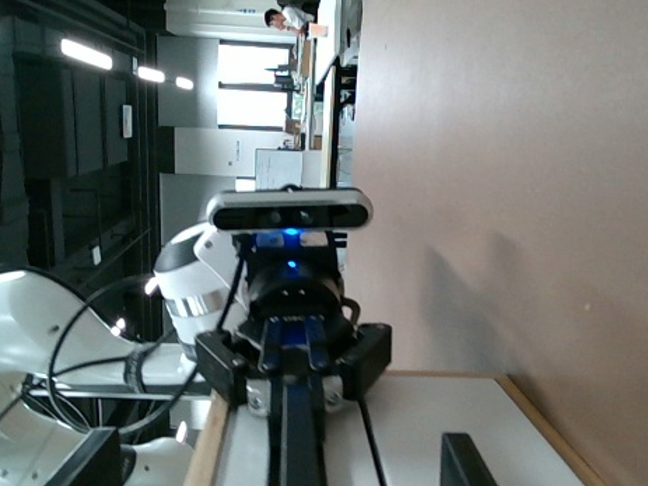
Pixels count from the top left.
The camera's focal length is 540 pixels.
Distance of the spot at pixel 305,210 from the lens, in meters? No need to be exact.
0.38 m
How far away does the spot at pixel 417,363 sit from the point where this was shot, in meters? No need to be exact.
0.65 m
The spot at pixel 417,363 is how far from the spot at pixel 510,193, in meters? No need to be exact.
0.31 m
How far away does the spot at pixel 640,59 sit from the point where this was shot, in meters? No need to be exact.
0.26 m
What's the distance to the spot at pixel 416,133 from the camera position, in meters? No need to be exact.
0.70 m
If I'm looking through this camera, how far away is the spot at pixel 610,223, in meters? No need to be exact.
0.28 m
From the camera, how far is the spot at pixel 177,297, in meters? No need to be exact.
0.46 m
